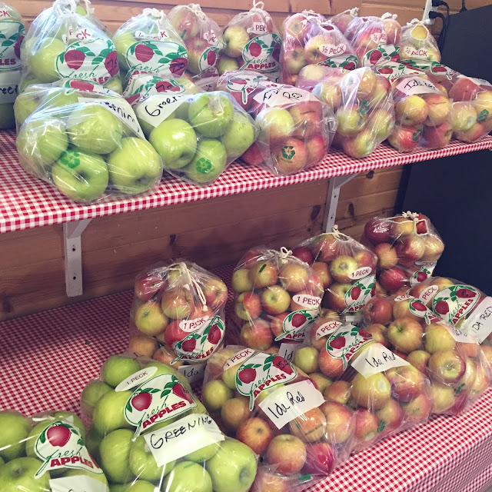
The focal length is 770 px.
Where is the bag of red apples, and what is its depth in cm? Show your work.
Pixel: (365, 379)
Opposite edges: (310, 325), (413, 425)
Size in pixels = sqrt((413 - 310)**2 + (425 - 325)**2) = 144 px
Physical size ~ 25.0 cm
Distance from the camera = focal length * physical size / size in pixels = 770 * 25.0 / 144 = 133.7 cm
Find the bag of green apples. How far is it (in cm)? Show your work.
Pixel: (87, 143)
Opposite edges: (18, 101), (159, 178)
Size in pixels = sqrt((159 - 18)**2 + (178 - 101)**2) = 161 px
Physical size ~ 22.8 cm
Distance from the camera = focal length * physical size / size in pixels = 770 * 22.8 / 161 = 109.0 cm
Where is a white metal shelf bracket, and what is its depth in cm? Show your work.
Pixel: (74, 256)
Opposite edges: (72, 297), (74, 221)
Size in pixels = sqrt((74 - 72)**2 + (297 - 221)**2) = 76 px
Physical size ~ 15.1 cm
Distance from the camera = focal length * physical size / size in pixels = 770 * 15.1 / 76 = 153.0 cm
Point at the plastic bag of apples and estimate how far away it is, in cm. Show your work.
Pixel: (430, 350)
Opposite edges: (374, 297), (479, 394)
Size in pixels = sqrt((479 - 374)**2 + (394 - 297)**2) = 143 px
Physical size ~ 26.5 cm
Distance from the camera = focal length * physical size / size in pixels = 770 * 26.5 / 143 = 142.7 cm
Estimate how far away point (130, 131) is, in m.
1.13
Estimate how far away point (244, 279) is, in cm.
147.6
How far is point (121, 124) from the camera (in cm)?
111.5
